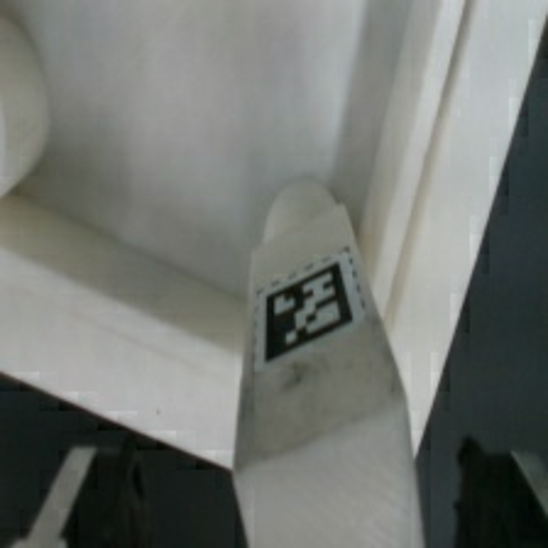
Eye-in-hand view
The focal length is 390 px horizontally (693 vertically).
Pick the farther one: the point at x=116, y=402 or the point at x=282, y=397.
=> point at x=116, y=402
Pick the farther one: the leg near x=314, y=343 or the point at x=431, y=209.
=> point at x=431, y=209
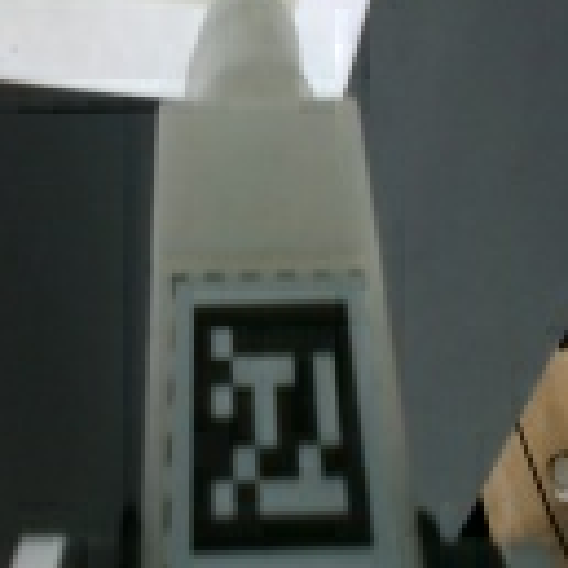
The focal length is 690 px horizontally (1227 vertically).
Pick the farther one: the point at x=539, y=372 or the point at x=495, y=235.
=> point at x=539, y=372
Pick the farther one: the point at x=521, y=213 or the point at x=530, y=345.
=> point at x=530, y=345
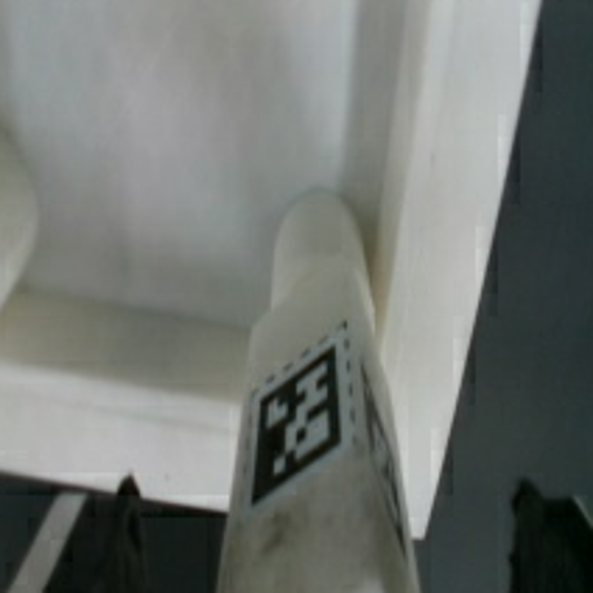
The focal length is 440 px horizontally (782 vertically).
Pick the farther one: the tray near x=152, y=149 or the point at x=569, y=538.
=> tray near x=152, y=149
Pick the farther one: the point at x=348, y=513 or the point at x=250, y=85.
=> point at x=250, y=85
